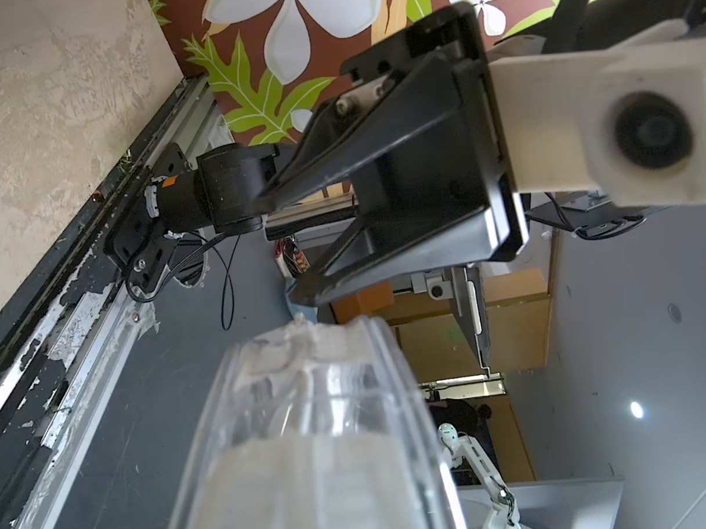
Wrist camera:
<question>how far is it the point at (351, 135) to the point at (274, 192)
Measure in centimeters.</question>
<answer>3.2 centimetres</answer>
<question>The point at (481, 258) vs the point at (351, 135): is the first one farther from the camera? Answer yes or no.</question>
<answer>Yes</answer>
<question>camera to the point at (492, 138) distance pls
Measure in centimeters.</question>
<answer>16.0 centimetres</answer>
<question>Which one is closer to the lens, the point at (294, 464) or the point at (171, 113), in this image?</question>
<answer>The point at (294, 464)</answer>
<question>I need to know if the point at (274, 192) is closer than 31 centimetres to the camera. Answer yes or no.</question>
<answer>Yes</answer>
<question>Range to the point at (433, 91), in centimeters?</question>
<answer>13.8 centimetres</answer>
